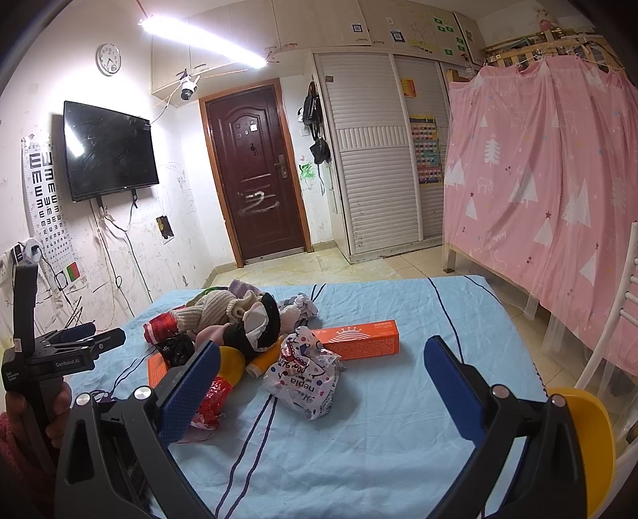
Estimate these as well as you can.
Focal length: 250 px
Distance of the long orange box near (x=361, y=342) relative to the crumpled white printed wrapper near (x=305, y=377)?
Around 6.9 cm
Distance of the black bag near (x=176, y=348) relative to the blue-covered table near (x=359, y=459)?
Around 20.1 cm
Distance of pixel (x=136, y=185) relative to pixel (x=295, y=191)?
Around 169.1 cm
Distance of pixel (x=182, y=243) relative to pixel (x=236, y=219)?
Around 76.2 cm
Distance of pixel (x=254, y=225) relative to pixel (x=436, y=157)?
Around 212.4 cm
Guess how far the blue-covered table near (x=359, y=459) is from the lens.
Around 12.7 cm
